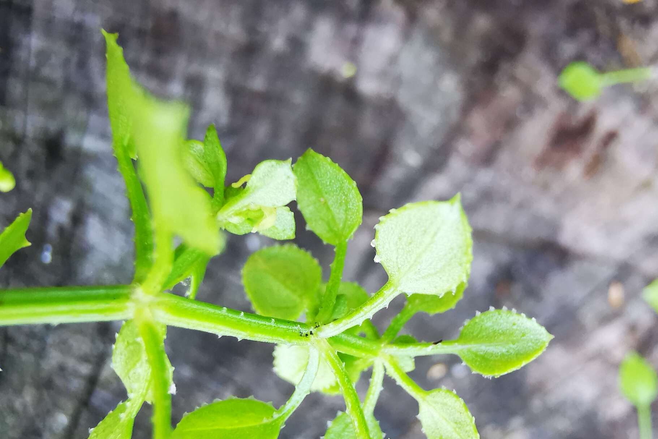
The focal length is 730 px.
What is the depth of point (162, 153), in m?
0.049
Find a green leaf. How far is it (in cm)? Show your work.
Position in the image: (172, 174)
Edge pixels: (141, 91), (207, 254)
Size in pixels = √((207 - 141)² + (254 - 91)²) = 176 px
Actual size ≈ 1.2 cm
Depth = focal length × actual size / size in pixels = 730 × 1.2 / 176 = 5.0 cm
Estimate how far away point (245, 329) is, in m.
0.072
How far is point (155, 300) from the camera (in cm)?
7.0
